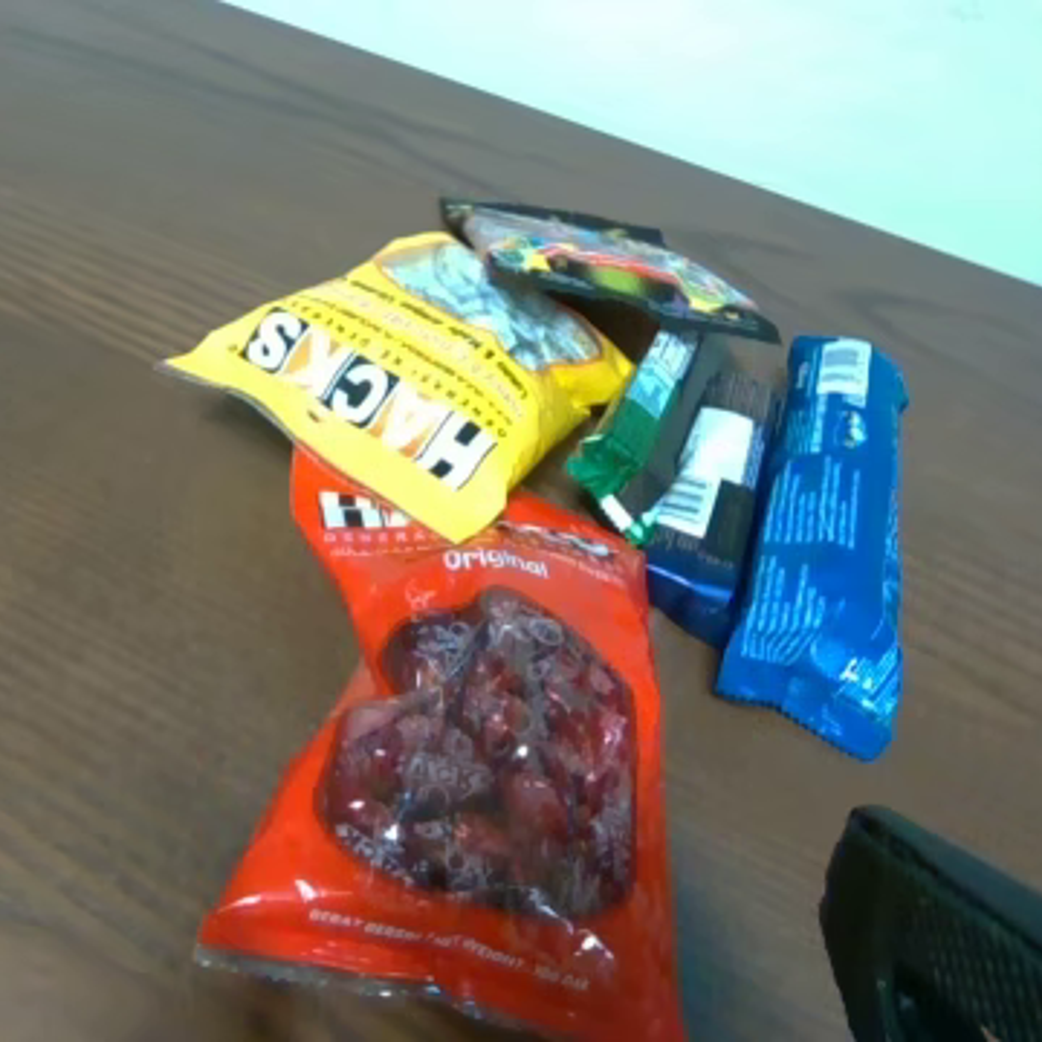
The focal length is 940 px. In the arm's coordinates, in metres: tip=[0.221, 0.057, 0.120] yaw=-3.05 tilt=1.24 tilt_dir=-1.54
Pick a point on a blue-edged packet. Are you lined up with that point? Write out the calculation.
Blue-edged packet: pixel (817, 649)
Where the gripper would land if lowered vertically: below the picture
Offset right in the picture ≈ 0.147 m
Offset up in the picture ≈ 0.123 m
Picture right, in the arm's axes = (cos(yaw), sin(yaw)) = (cos(-3.05), sin(-3.05)) = (-0.996, -0.091)
Picture up, in the arm's axes = (-sin(yaw), cos(yaw)) = (0.091, -0.996)
Move = offset right × picture right + offset up × picture up = 0.147 × (-0.996, -0.091) + 0.123 × (0.091, -0.996) = (-0.135, -0.136) m
Goal = tip + move = (0.221, 0.057) + (-0.135, -0.136) = (0.086, -0.079) m
Length of the move = √((-0.135)² + (-0.136)²) = 0.192 m
Lined up (within 0.02 m)? 0.192 ≥ 0.02, so no
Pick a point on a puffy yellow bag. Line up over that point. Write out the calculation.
Puffy yellow bag: pixel (424, 371)
Where the gripper would land if lowered vertically: below the picture
Offset right in the picture ≈ 0.025 m
Offset up in the picture ≈ 0.193 m
Picture right, in the arm's axes = (cos(yaw), sin(yaw)) = (cos(-3.05), sin(-3.05)) = (-0.996, -0.091)
Picture up, in the arm's axes = (-sin(yaw), cos(yaw)) = (0.091, -0.996)
Move = offset right × picture right + offset up × picture up = 0.025 × (-0.996, -0.091) + 0.193 × (0.091, -0.996) = (-0.007, -0.195) m
Goal = tip + move = (0.221, 0.057) + (-0.007, -0.195) = (0.214, -0.138) m
Length of the move = √((-0.007)² + (-0.195)²) = 0.195 m
Already lined up (within 0.02 m)? 0.195 ≥ 0.02, so no
